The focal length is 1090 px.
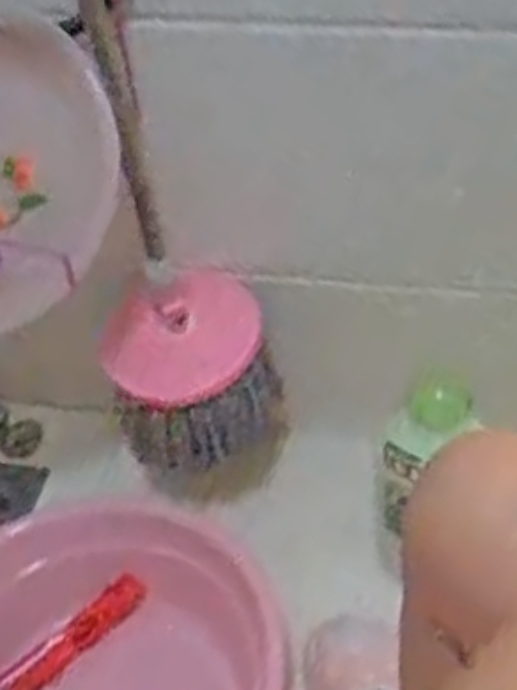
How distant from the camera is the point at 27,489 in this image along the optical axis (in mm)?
1343

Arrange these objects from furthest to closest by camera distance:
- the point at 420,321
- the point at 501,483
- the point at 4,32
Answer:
the point at 420,321, the point at 4,32, the point at 501,483

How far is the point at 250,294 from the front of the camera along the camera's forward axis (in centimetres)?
111.0

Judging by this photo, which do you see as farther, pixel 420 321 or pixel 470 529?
pixel 420 321

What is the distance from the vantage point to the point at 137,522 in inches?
44.15

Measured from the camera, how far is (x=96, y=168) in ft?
3.273

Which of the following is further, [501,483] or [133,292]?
[133,292]

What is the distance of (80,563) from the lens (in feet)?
3.664

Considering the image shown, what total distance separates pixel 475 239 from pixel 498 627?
1.564ft

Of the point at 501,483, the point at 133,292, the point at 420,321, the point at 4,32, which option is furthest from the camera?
the point at 420,321

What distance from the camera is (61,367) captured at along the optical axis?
1.361 meters

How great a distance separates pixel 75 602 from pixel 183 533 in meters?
0.127

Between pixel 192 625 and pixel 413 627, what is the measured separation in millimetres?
468

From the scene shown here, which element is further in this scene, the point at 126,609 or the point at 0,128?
the point at 126,609

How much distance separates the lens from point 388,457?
39.98 inches

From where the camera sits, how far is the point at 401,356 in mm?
1194

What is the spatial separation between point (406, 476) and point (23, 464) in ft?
1.726

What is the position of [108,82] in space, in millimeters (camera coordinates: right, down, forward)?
(-127, -224, 929)

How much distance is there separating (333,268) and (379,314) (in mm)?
89

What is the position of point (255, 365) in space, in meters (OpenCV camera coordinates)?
(-0.002, 0.022, 1.170)

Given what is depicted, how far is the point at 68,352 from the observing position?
1339 mm

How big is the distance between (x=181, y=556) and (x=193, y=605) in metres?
0.053

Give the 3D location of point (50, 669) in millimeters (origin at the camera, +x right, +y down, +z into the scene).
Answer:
(-206, 324, 1112)
